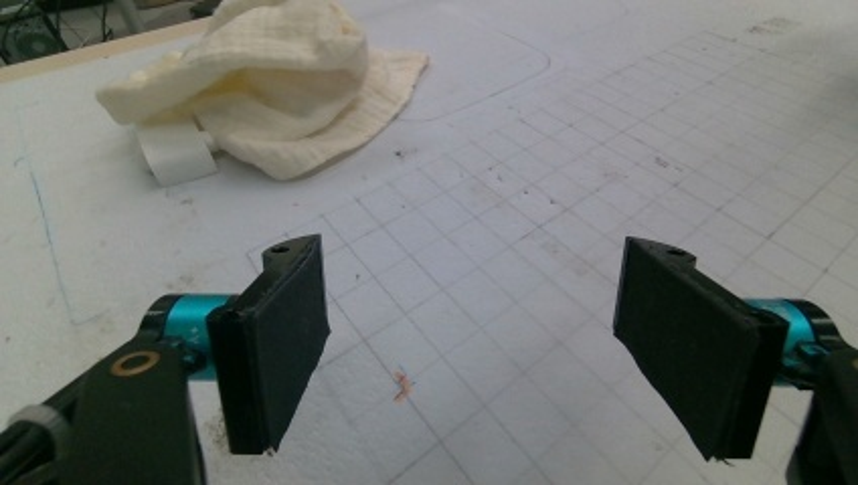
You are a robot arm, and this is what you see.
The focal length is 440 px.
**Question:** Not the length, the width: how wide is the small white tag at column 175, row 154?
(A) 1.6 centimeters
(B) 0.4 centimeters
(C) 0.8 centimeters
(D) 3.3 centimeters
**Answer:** (D)

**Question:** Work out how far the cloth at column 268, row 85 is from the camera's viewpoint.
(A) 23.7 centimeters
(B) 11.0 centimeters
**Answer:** (A)

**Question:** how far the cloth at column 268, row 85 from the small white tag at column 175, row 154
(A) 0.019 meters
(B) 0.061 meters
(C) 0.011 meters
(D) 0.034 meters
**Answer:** (B)

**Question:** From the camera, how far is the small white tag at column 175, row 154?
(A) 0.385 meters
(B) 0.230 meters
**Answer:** (B)

